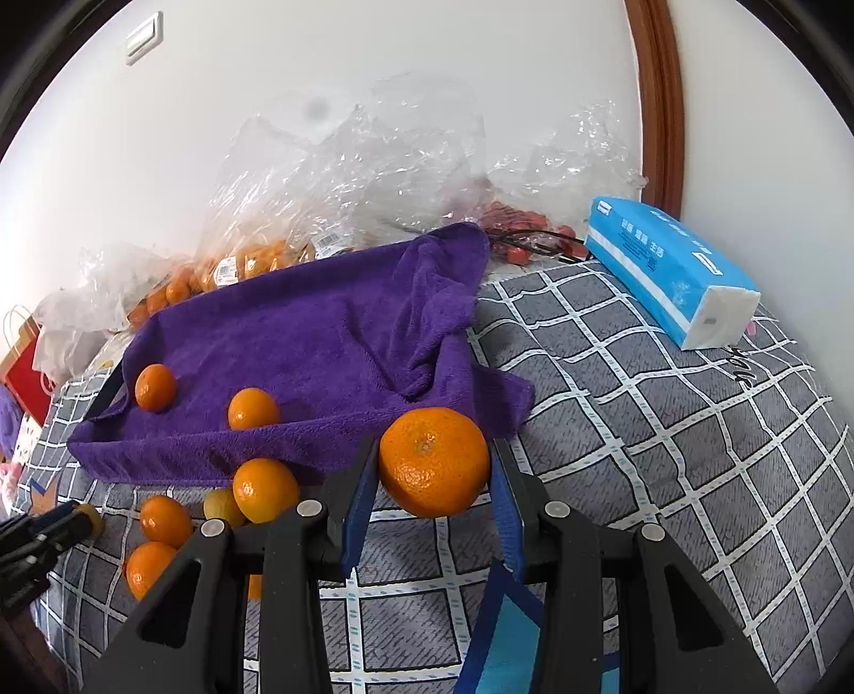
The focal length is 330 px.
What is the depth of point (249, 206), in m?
0.34
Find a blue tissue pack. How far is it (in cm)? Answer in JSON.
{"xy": [698, 294], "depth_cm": 15.3}
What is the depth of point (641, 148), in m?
0.36
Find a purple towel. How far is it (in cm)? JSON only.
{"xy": [354, 340], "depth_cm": 23.2}
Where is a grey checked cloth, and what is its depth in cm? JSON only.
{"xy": [612, 374], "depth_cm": 17.6}
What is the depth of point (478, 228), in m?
0.28
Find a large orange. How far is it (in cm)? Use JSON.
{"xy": [434, 454], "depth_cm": 10.2}
